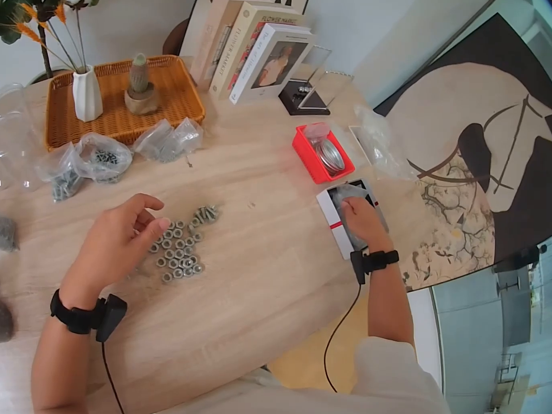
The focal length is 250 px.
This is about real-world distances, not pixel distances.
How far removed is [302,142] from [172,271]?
0.41 m

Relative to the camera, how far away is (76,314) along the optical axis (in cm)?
19.0

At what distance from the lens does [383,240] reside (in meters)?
0.46

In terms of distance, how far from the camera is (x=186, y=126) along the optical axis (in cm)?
43.1

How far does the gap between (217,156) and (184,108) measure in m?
0.15

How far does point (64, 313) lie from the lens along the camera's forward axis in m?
0.18

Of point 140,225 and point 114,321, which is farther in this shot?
point 140,225

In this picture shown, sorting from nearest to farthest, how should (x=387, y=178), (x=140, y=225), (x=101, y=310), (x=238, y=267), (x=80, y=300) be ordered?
(x=80, y=300), (x=101, y=310), (x=140, y=225), (x=238, y=267), (x=387, y=178)

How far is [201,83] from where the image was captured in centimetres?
53.6

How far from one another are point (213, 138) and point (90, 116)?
0.28m

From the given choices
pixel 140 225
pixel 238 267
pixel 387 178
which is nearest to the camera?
pixel 140 225

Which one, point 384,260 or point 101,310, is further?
point 384,260

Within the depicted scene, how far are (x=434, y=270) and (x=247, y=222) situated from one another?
1409 millimetres

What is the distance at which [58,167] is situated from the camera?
0.950 feet

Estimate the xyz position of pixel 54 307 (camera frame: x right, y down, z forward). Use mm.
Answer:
(-248, 115, 178)

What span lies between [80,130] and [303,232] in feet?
1.75

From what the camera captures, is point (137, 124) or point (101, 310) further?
point (137, 124)

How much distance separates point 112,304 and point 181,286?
0.14 m

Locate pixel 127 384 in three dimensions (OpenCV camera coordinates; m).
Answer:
(-0.226, 0.288, 0.265)

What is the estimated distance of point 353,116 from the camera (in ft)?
2.66

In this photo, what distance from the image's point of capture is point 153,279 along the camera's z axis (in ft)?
1.17

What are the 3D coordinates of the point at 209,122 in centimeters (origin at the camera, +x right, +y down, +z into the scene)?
(-14.7, -19.5, 52.8)

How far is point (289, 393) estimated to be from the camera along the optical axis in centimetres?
30.4
